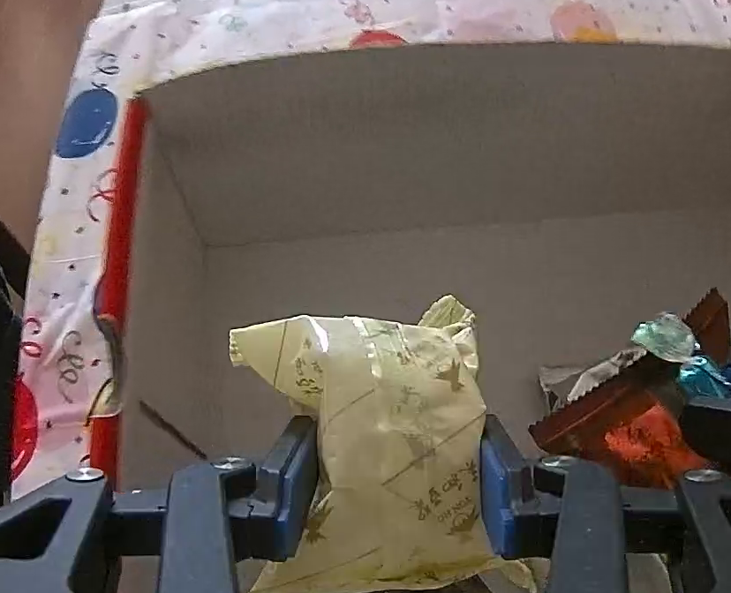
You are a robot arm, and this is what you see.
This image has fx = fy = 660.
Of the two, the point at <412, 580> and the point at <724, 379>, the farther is the point at <724, 379>.
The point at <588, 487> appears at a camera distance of 94 millimeters.
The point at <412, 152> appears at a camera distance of 257 millimeters.
